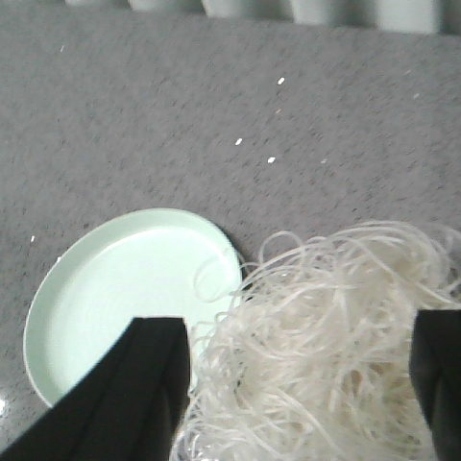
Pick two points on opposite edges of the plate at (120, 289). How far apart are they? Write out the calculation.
Real size: about 18.3 cm
Opposite edges: (24, 332), (237, 256)
Size in pixels = sqrt((237 - 24)^2 + (332 - 256)^2) = 226 px
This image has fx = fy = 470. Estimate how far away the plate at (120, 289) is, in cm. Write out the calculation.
Distance from the camera = focal length * real size / size in pixels = 470 * 18.3 / 226 = 38.1 cm
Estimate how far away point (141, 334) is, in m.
0.095
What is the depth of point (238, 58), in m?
0.566
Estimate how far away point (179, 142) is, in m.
0.506
